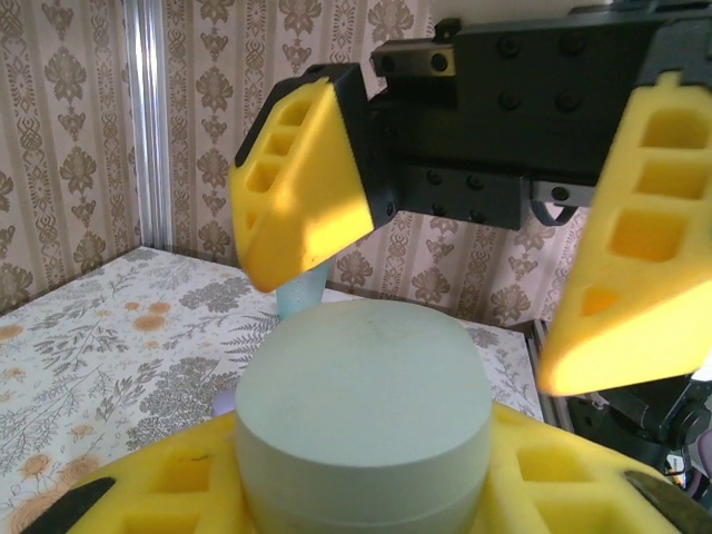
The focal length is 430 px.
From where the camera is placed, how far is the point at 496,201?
0.152 meters

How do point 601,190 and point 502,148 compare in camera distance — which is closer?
point 601,190

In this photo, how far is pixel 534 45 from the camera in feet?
0.374

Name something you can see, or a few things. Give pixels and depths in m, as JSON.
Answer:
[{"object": "pale green case", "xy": [367, 406], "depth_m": 0.058}]

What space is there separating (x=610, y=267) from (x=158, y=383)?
51.8 cm

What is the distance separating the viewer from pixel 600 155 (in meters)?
0.125

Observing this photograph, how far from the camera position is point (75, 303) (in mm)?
615

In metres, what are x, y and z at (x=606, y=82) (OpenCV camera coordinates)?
(0.064, -0.048, 0.111)

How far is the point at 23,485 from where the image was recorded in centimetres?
36.3

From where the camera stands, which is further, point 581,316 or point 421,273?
point 421,273

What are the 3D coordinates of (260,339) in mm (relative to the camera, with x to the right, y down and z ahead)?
(-136, 99, 598)

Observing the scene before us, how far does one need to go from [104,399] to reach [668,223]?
52.7 centimetres

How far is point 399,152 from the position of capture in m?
0.167

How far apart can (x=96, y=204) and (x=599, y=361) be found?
31.49 inches

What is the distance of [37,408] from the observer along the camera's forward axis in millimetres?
437

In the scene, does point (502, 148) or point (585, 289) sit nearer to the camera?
point (585, 289)

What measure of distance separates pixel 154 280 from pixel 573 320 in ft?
2.393

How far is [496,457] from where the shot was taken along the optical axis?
0.064 m
